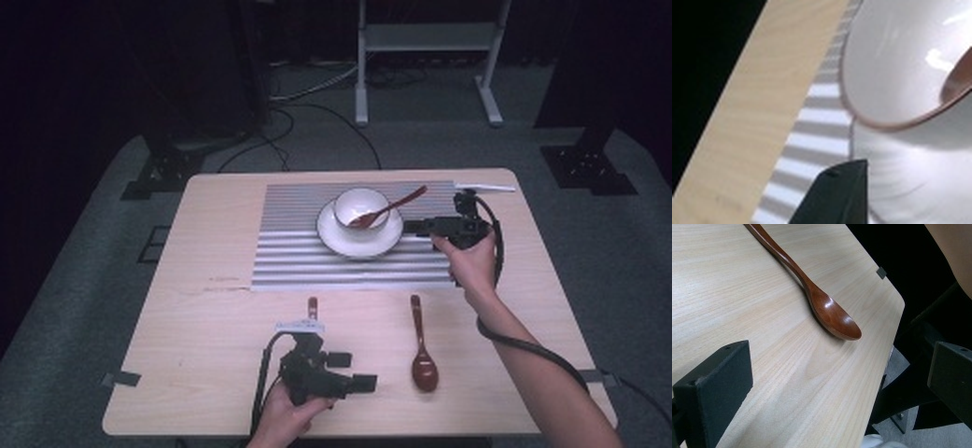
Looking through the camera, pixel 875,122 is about 19.7 cm away.
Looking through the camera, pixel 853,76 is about 23.5 cm away.
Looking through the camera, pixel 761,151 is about 44.7 cm away.
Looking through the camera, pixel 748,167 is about 45.5 cm away.
